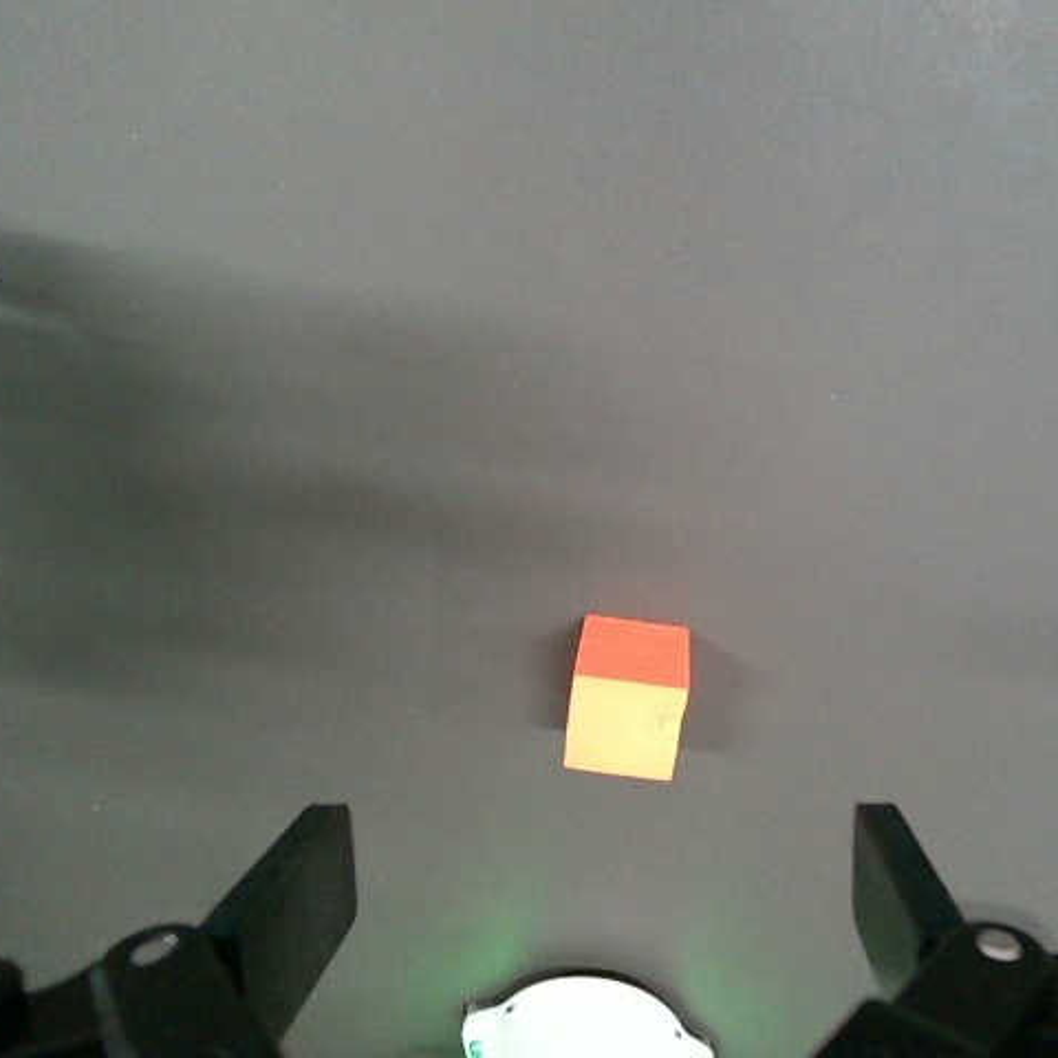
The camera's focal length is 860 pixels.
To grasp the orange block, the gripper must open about 6 cm.
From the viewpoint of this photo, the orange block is 46 cm away.
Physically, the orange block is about 8 cm in length.
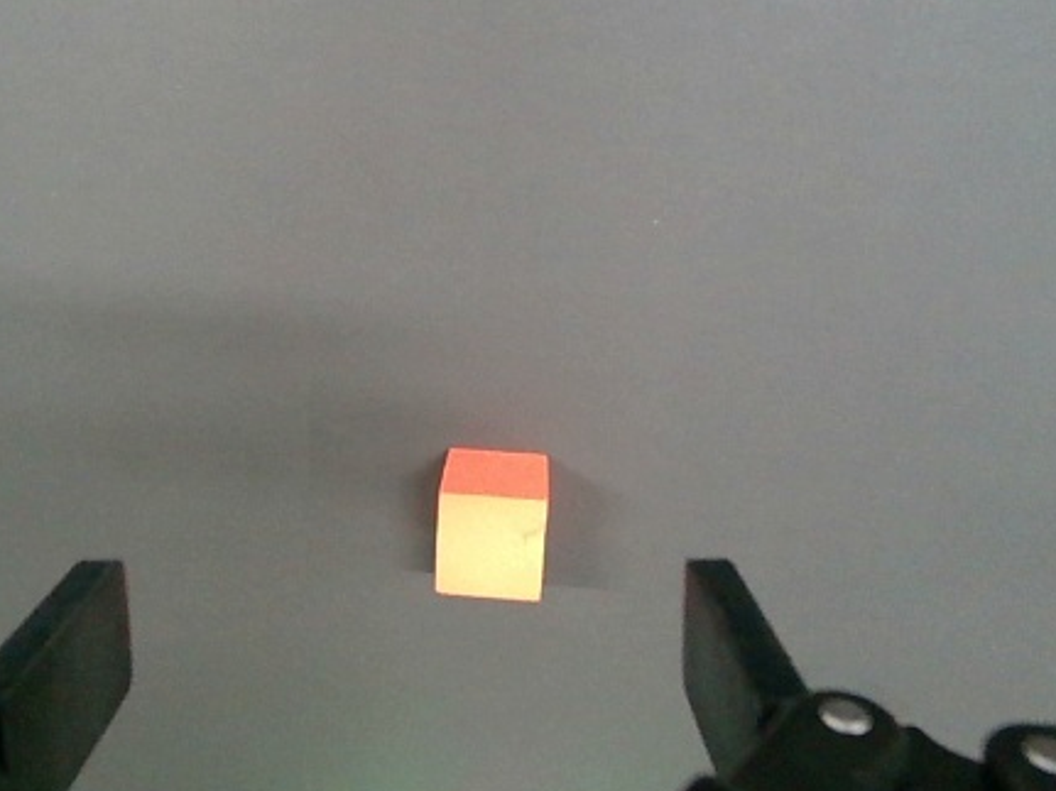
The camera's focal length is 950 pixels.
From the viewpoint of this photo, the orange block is 53 cm away.
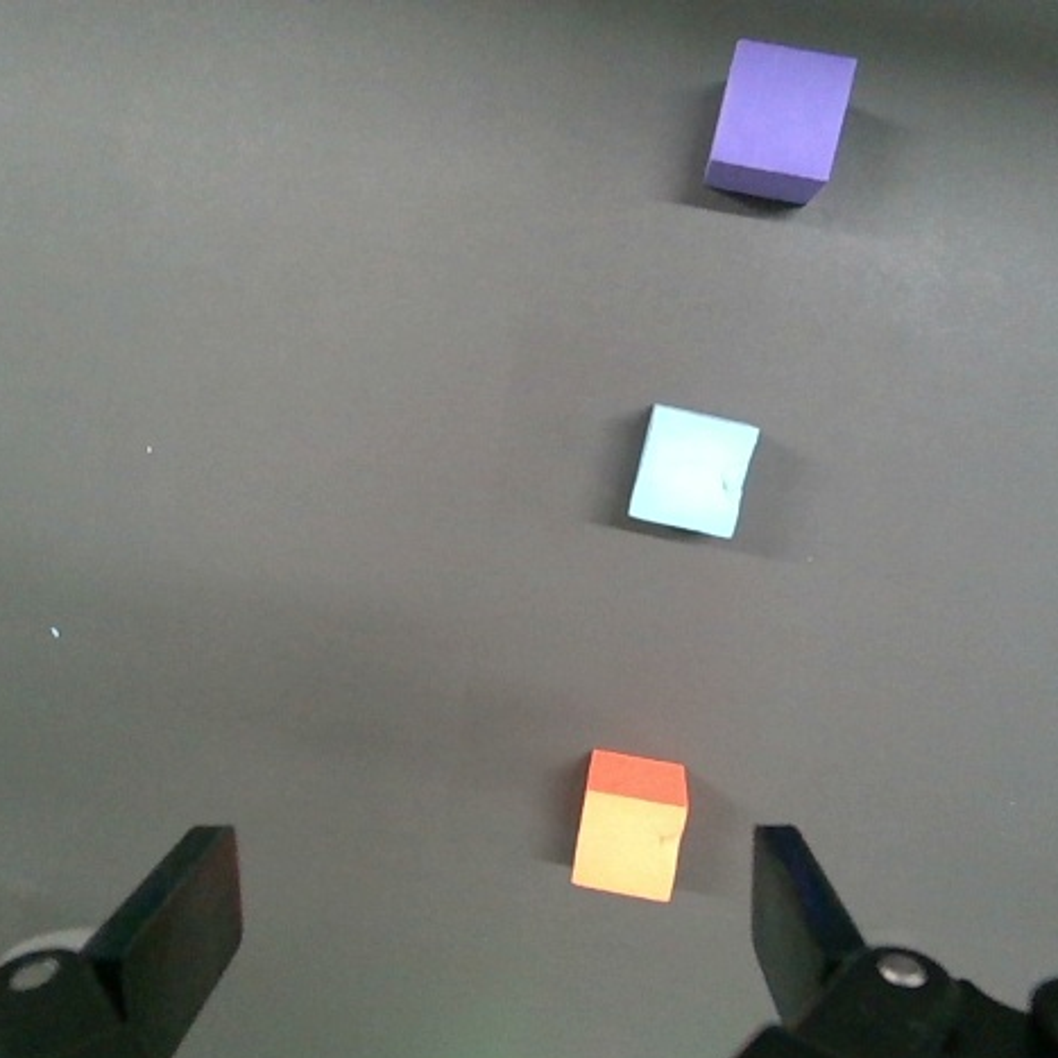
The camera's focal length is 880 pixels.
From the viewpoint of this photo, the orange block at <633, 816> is 51 cm away.
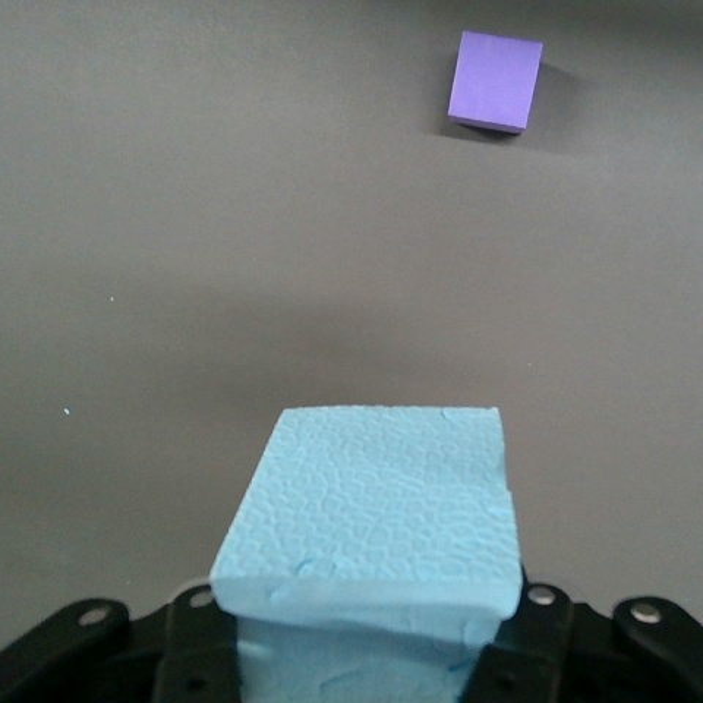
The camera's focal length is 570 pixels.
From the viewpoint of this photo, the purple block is 42 cm away.
